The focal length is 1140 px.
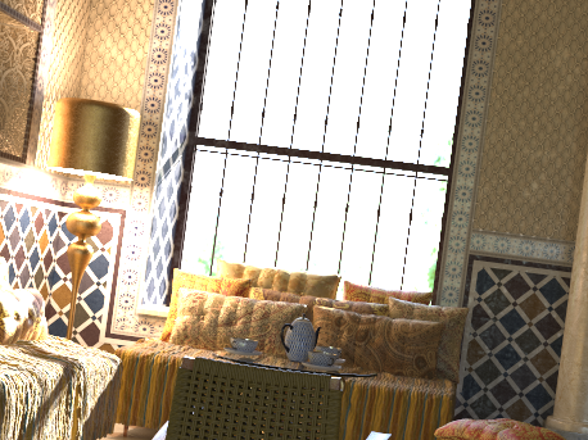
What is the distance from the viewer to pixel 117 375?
8978 millimetres

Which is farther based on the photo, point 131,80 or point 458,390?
point 131,80

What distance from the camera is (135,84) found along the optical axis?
11121mm

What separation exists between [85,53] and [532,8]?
4272 mm

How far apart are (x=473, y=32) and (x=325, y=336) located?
3.19 meters

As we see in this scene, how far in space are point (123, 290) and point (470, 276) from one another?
10.8 ft

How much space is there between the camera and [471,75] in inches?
417

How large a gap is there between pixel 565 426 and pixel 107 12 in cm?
582

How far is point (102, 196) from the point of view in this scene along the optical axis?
36.4 ft

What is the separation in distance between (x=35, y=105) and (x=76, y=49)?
103 cm

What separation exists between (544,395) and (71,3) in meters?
5.66

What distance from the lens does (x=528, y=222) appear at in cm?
1042

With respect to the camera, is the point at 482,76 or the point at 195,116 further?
the point at 195,116

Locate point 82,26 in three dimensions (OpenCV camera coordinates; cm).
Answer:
(-199, -183, 1109)

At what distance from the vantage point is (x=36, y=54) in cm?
1011

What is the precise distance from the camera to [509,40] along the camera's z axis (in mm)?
10565

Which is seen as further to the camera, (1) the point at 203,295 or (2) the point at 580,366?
(1) the point at 203,295

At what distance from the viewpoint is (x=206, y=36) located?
12021 millimetres

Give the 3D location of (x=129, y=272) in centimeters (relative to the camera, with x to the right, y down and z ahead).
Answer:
(-157, 51, 1100)

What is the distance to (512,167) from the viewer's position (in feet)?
34.4

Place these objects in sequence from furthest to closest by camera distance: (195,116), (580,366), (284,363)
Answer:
(195,116) > (580,366) > (284,363)

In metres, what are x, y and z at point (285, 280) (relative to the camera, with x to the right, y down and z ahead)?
(-0.07, 0.56, 10.49)

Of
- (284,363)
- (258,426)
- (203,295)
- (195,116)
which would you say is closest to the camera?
(258,426)
